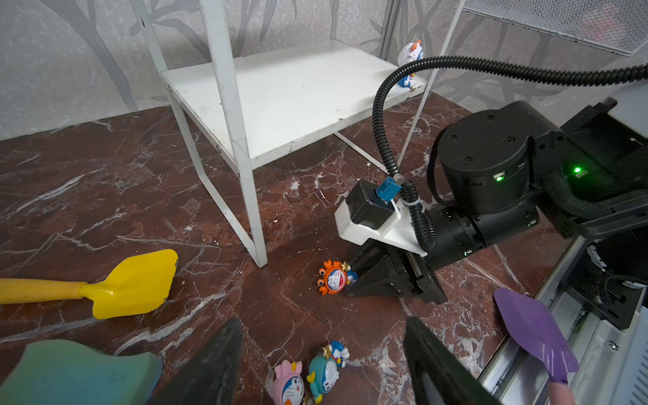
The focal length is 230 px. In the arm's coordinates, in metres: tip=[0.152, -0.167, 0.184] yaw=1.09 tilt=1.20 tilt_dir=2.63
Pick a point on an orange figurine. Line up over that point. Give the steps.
Orange figurine: pixel (336, 273)
Where the gripper would land: (305, 383)
Gap right in the image ≈ 0.033 m
Gap up in the image ≈ 0.099 m
Image right, in the arm's axes = (cos(yaw), sin(yaw)) = (cos(1.09), sin(1.09)) = (0.462, 0.887)
Image up, in the arm's axes = (-sin(yaw), cos(yaw)) = (-0.887, 0.462)
Move = gap right × image right + gap up × image up = 0.033 × (0.462, 0.887) + 0.099 × (-0.887, 0.462) = (-0.073, 0.075) m
New position = tip + move = (0.152, -0.167) + (-0.073, 0.075) = (0.079, -0.092) m
Distance to move = √((-0.073)² + 0.075²) = 0.105 m
Lined up already (within 0.02 m)? 0.105 ≥ 0.02, so no
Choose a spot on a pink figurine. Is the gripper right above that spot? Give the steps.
Pink figurine: pixel (289, 383)
Where the gripper would land: (305, 383)
Gap right in the image ≈ -0.016 m
Gap up in the image ≈ 0.000 m
Image right, in the arm's axes = (cos(yaw), sin(yaw)) = (cos(1.09), sin(1.09)) = (0.462, 0.887)
Image up, in the arm's axes = (-sin(yaw), cos(yaw)) = (-0.887, 0.462)
Move = gap right × image right + gap up × image up = -0.016 × (0.462, 0.887) + 0.000 × (-0.887, 0.462) = (-0.007, -0.014) m
New position = tip + move = (0.152, -0.167) + (-0.007, -0.014) = (0.145, -0.181) m
Distance to move = √((-0.007)² + (-0.014)²) = 0.016 m
Lined up (within 0.02 m)? 0.016 < 0.02, so yes
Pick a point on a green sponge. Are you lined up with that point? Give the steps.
Green sponge: pixel (64, 372)
Where the gripper would land: (305, 383)
Gap right in the image ≈ -0.209 m
Gap up in the image ≈ 0.006 m
Image right, in the arm's axes = (cos(yaw), sin(yaw)) = (cos(1.09), sin(1.09)) = (0.462, 0.887)
Image up, in the arm's axes = (-sin(yaw), cos(yaw)) = (-0.887, 0.462)
Move = gap right × image right + gap up × image up = -0.209 × (0.462, 0.887) + 0.006 × (-0.887, 0.462) = (-0.102, -0.183) m
New position = tip + move = (0.152, -0.167) + (-0.102, -0.183) = (0.050, -0.350) m
Distance to move = √((-0.102)² + (-0.183)²) = 0.210 m
Lined up (within 0.02 m)? 0.210 ≥ 0.02, so no
